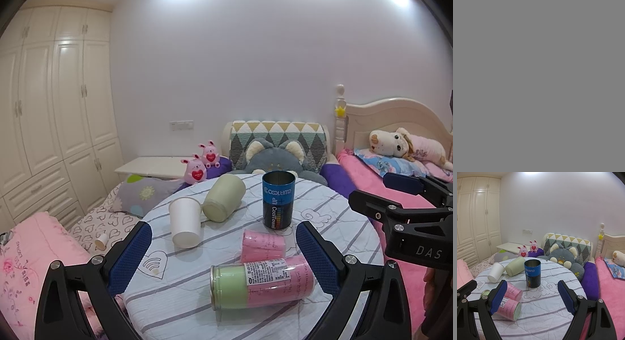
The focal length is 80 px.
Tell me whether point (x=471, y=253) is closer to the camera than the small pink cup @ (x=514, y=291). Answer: no
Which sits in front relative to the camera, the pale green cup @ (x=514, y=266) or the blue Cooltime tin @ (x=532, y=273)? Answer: the blue Cooltime tin
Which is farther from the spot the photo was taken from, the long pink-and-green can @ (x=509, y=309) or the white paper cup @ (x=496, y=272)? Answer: the white paper cup
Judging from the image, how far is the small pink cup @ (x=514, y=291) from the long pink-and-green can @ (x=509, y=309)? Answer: 7.5cm
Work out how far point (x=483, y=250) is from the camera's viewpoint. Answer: 162.1cm
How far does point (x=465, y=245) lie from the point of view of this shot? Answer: 113.6cm
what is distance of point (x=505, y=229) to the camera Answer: 181.1cm
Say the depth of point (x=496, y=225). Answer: 177.2cm
